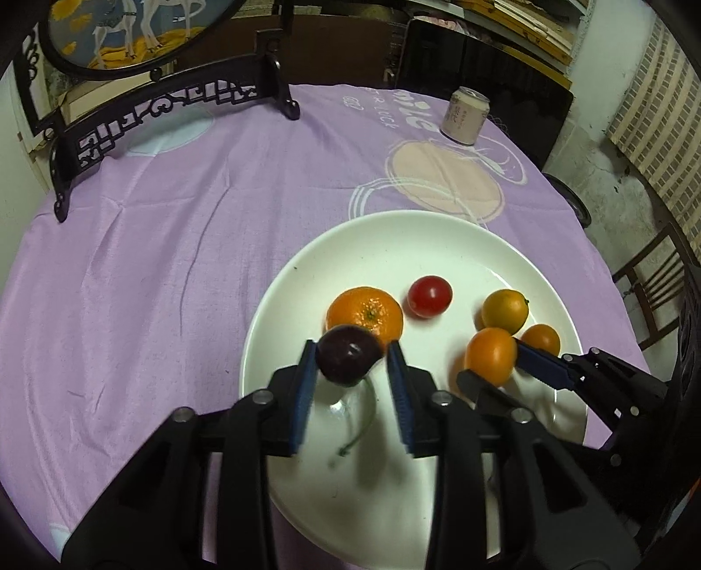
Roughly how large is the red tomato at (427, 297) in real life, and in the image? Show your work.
Real size ≈ 3.0 cm
Edge pixels: (413, 312), (445, 280)
Size in the image = √((445 - 413)² + (312 - 280)²) = 45 px
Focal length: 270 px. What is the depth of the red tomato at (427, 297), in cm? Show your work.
Depth = focal length × real size / size in the image = 270 × 3.0 / 45 = 18.0 cm
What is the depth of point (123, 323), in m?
0.15
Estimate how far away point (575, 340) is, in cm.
16.6
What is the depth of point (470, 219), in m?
0.26
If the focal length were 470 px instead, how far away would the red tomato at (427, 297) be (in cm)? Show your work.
Depth = focal length × real size / size in the image = 470 × 3.0 / 45 = 31.3 cm
